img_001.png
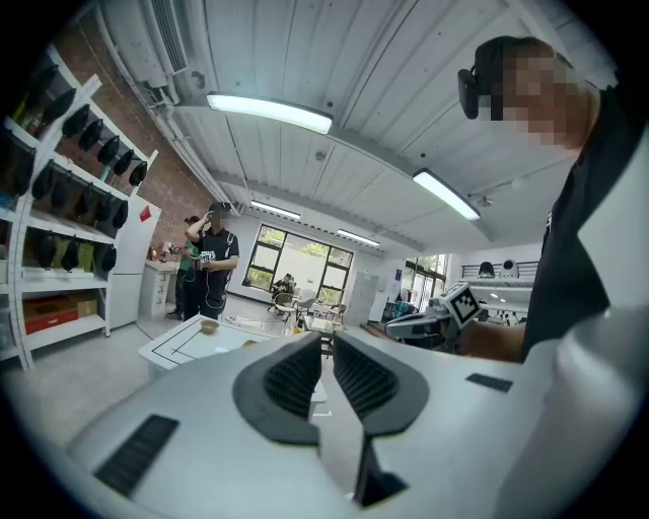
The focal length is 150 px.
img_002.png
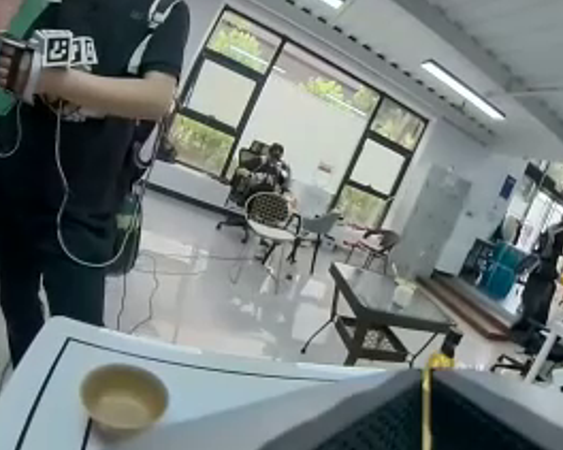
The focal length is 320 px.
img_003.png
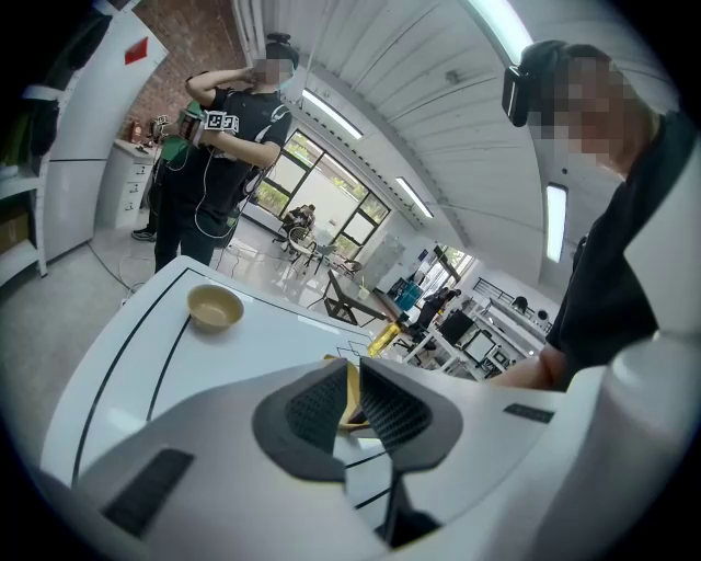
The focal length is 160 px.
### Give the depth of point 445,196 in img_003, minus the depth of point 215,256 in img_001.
1.54m

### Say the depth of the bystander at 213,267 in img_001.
1.16m

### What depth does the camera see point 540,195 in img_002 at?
3.70m

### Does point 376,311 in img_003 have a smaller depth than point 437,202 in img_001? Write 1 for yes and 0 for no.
1

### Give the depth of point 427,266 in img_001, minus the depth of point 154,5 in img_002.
3.70m

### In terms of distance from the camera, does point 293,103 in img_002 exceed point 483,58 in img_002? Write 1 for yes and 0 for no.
1

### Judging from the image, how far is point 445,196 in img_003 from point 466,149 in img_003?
1.33m

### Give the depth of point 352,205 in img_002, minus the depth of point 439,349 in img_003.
1.86m

